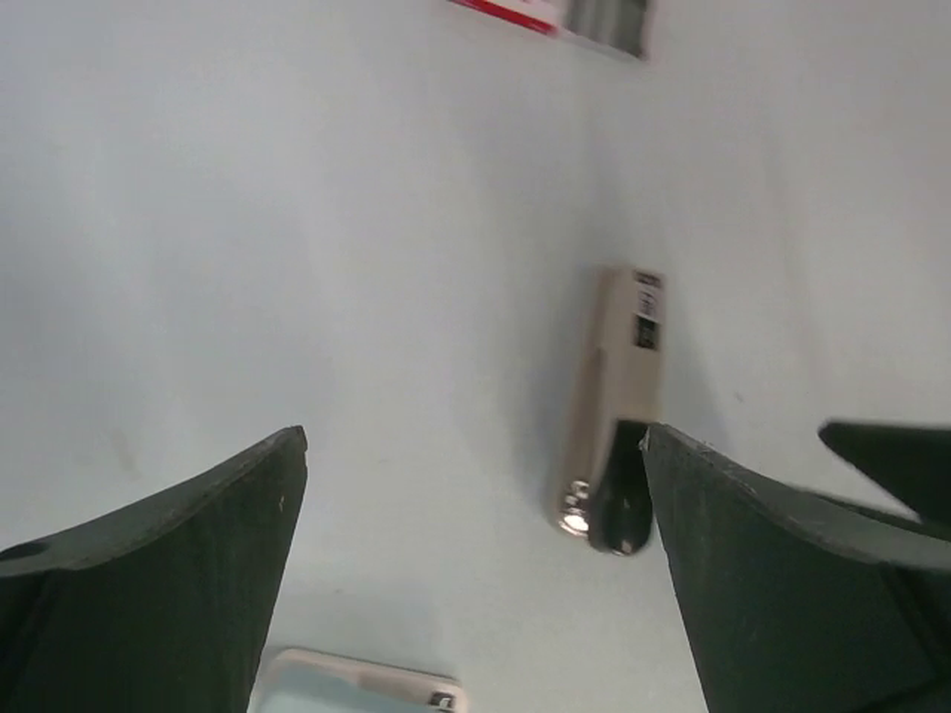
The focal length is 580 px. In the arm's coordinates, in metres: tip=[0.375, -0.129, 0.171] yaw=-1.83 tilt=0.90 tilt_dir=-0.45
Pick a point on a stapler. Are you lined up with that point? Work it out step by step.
Stapler: at (602, 498)
Spot straight below the gripper: (406, 394)
Offset right in the image ≈ 0.087 m
Offset up in the image ≈ -0.049 m
Image right, in the arm's axes = (cos(yaw), sin(yaw)) = (cos(-1.83), sin(-1.83)) = (-0.256, -0.967)
Image up, in the arm's axes = (-sin(yaw), cos(yaw)) = (0.967, -0.256)
Move = offset right × image right + offset up × image up = 0.087 × (-0.256, -0.967) + (-0.049) × (0.967, -0.256) = (-0.070, -0.072) m
Goal = tip + move = (0.375, -0.129) + (-0.070, -0.072) = (0.305, -0.201) m
Distance to move = √((-0.070)² + (-0.072)²) = 0.100 m
Lined up (within 0.02 m)? 0.100 ≥ 0.02, so no
